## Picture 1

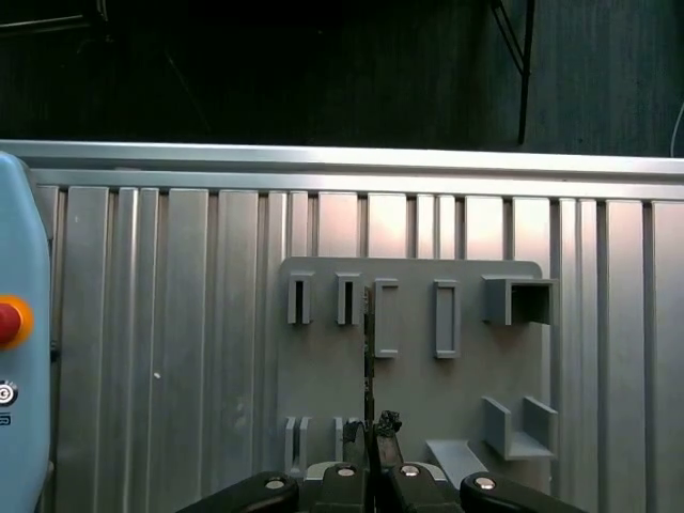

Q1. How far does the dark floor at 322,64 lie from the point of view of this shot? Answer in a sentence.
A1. The range from the camera to the dark floor at 322,64 is 1175 millimetres.

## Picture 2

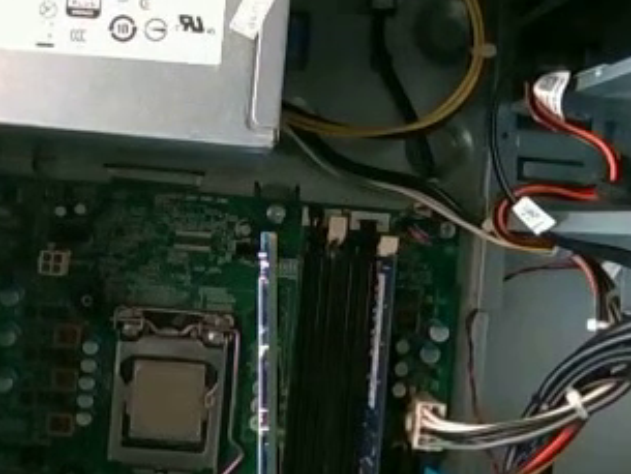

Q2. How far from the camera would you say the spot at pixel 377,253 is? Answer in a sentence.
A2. From the viewpoint of this photo, the spot at pixel 377,253 is 337 millimetres away.

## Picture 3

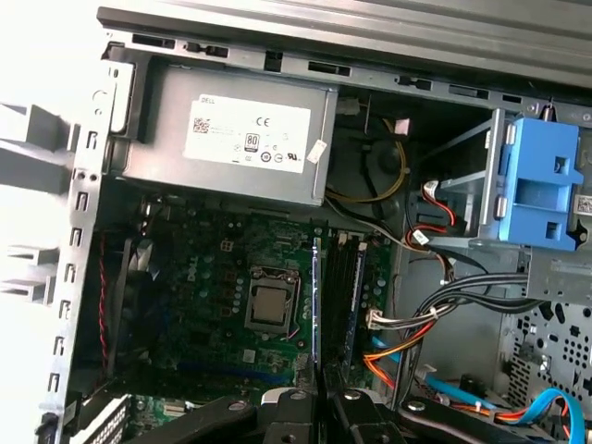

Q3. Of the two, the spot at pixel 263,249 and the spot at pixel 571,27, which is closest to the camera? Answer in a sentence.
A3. Of the spot at pixel 263,249 and the spot at pixel 571,27, the one in front from the camera's view is the spot at pixel 571,27.

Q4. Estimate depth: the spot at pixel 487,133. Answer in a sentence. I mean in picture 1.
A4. From the lens, the spot at pixel 487,133 is about 1182 millimetres away.

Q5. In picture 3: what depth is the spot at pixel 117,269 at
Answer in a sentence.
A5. The distance between the camera and the spot at pixel 117,269 comes out to 236 millimetres.

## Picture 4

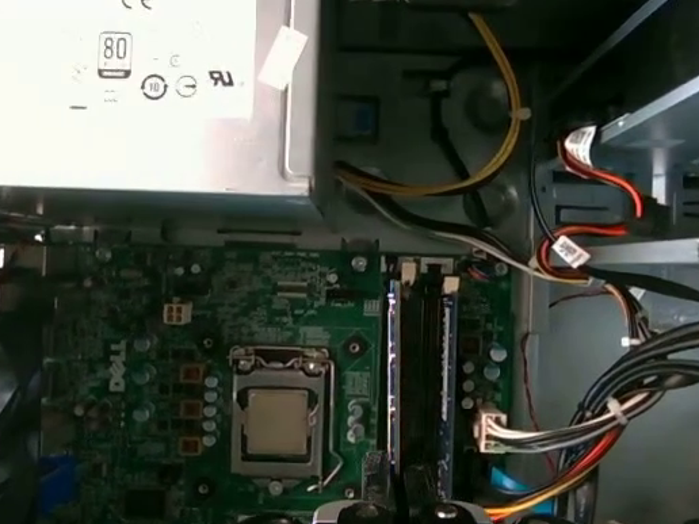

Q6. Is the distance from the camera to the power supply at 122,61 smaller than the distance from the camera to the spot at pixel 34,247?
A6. yes

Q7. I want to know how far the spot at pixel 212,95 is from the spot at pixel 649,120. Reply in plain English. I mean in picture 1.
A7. Straight-line distance, the spot at pixel 212,95 to the spot at pixel 649,120: 1250 millimetres.

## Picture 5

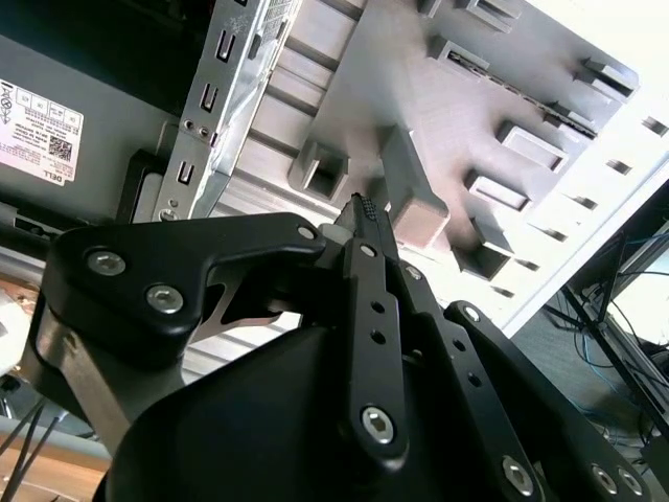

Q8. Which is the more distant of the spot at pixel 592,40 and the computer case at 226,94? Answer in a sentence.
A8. Out of the spot at pixel 592,40 and the computer case at 226,94, the one further from the camera is the spot at pixel 592,40.

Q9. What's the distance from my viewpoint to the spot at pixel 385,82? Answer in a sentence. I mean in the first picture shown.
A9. The distance between the lens and the spot at pixel 385,82 is 1178 millimetres.

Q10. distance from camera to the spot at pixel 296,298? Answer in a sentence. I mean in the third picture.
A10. As far as I can tell, the spot at pixel 296,298 is 375 millimetres from the camera.

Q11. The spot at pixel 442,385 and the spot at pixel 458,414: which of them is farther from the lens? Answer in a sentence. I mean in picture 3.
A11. Of the pair the spot at pixel 442,385 and the spot at pixel 458,414, the one farther out is the spot at pixel 442,385.

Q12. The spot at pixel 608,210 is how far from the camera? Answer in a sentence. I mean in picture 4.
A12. From where the picture was taken, the spot at pixel 608,210 is about 279 millimetres away.

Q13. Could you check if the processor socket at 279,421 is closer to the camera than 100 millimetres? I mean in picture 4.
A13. no

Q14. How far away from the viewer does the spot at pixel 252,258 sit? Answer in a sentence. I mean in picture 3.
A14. Seen from the camera, the spot at pixel 252,258 lies at a depth of 378 millimetres.

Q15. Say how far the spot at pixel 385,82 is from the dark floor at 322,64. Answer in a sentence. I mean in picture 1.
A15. A string stretched from the spot at pixel 385,82 to the dark floor at 322,64 would measure 183 millimetres.

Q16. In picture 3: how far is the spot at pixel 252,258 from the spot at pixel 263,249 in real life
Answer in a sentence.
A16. A string stretched from the spot at pixel 263,249 to the spot at pixel 252,258 would measure 14 millimetres.

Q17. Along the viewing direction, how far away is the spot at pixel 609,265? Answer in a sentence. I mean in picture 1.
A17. As far as I can tell, the spot at pixel 609,265 is 346 millimetres from the camera.

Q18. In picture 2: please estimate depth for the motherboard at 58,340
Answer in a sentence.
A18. The estimated depth of the motherboard at 58,340 from the camera is 329 millimetres.

